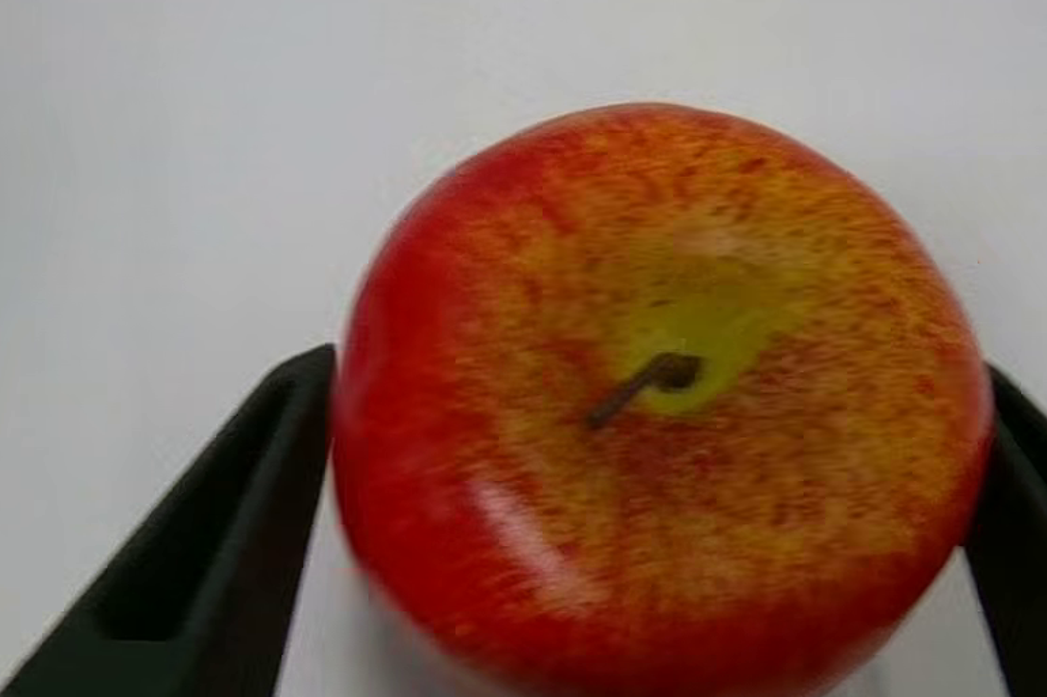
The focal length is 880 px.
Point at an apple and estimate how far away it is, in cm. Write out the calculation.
Pixel: (660, 409)
Edge pixels: (422, 640), (880, 199)
Span in pixels = √((880 − 422)² + (640 − 199)²) = 636 px
True span ≈ 7.1 cm
Distance = focal length × true span / span in pixels = 880 × 7.1 / 636 = 9.8 cm
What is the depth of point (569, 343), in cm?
9.1
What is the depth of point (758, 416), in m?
0.090
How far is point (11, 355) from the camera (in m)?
0.168
